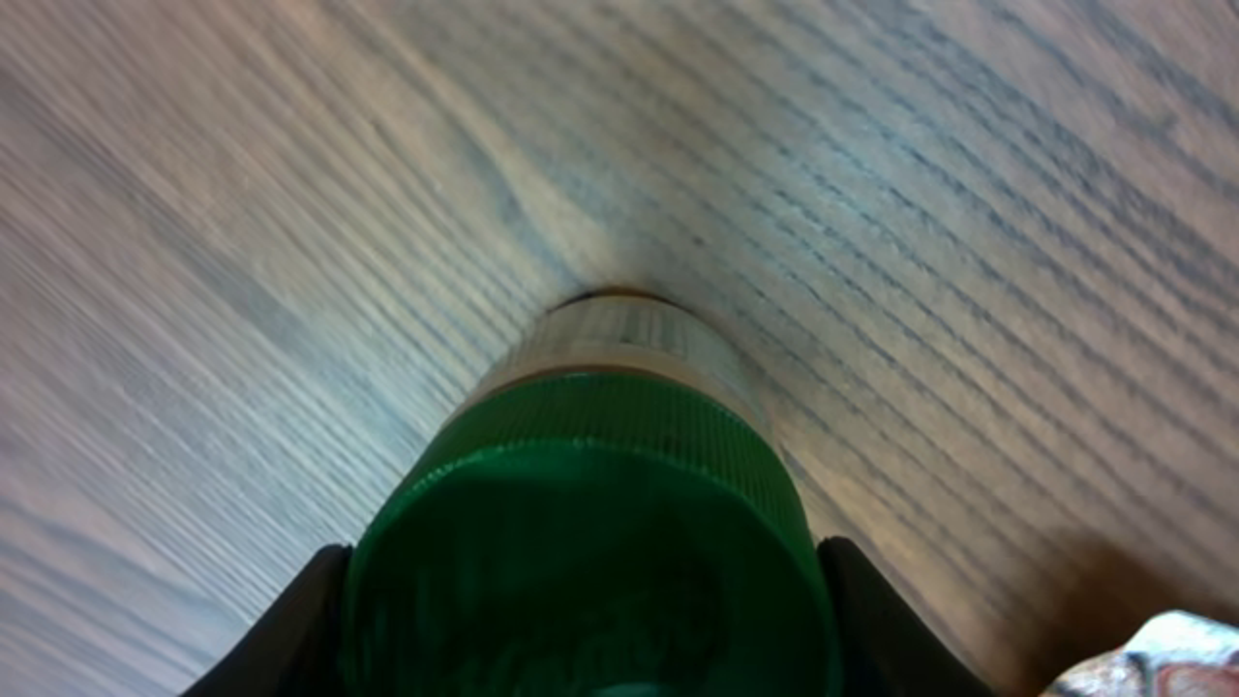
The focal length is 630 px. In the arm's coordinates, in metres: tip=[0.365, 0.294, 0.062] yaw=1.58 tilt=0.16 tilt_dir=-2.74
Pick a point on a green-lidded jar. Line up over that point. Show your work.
Green-lidded jar: at (583, 564)
Where the gripper would land: (612, 576)
Error right in the image: about -0.002 m
Error up in the image: about 0.016 m
Image right, in the arm's axes = (cos(yaw), sin(yaw)) = (cos(1.58), sin(1.58)) = (-0.009, 1.000)
Image up, in the arm's axes = (-sin(yaw), cos(yaw)) = (-1.000, -0.009)
Move = error right * image right + error up * image up = -0.002 * (-0.009, 1.000) + 0.016 * (-1.000, -0.009) = (-0.016, -0.002) m
Goal = tip + move = (0.365, 0.294) + (-0.016, -0.002) = (0.349, 0.292) m
Length of the move = sqrt((-0.016)^2 + (-0.002)^2) = 0.016 m
Lined up to begin with (within 0.02 m)? 0.016 < 0.02, so yes
